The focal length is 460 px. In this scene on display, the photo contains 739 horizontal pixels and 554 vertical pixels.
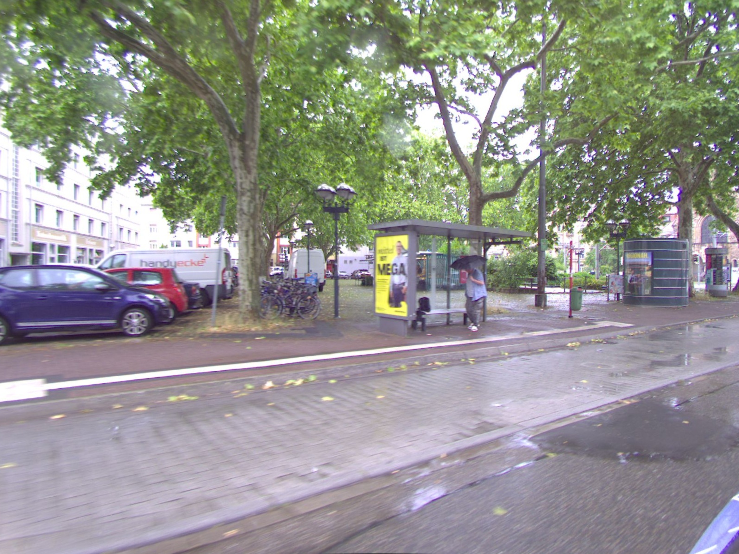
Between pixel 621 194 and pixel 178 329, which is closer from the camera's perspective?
pixel 178 329

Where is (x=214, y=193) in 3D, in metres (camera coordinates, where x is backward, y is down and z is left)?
(-16.71, -2.93, 5.61)

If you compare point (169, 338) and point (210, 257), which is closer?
point (169, 338)

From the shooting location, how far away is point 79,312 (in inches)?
357

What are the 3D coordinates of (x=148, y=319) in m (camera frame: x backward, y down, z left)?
(-9.46, 0.84, 4.50)

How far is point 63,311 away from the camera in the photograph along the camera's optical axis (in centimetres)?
899

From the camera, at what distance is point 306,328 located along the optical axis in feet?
35.8

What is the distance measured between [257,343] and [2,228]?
35.6 m

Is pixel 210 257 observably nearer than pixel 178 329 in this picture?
No

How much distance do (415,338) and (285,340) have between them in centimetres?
273

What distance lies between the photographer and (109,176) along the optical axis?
1119 inches

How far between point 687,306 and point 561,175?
10129 mm

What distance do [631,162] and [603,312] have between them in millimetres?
14288

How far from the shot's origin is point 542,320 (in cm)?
1359

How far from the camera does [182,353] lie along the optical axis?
24.8 ft

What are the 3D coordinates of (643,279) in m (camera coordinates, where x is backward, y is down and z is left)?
(-18.36, 0.11, -11.12)

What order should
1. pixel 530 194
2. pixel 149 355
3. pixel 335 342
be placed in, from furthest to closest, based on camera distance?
pixel 530 194 → pixel 335 342 → pixel 149 355

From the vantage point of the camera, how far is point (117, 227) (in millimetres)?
59391

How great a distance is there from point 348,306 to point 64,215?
39.2 meters

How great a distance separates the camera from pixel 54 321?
8.96m

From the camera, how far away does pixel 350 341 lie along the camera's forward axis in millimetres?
9136

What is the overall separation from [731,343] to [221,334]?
38.6ft

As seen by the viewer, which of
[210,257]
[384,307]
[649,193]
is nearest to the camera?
[384,307]
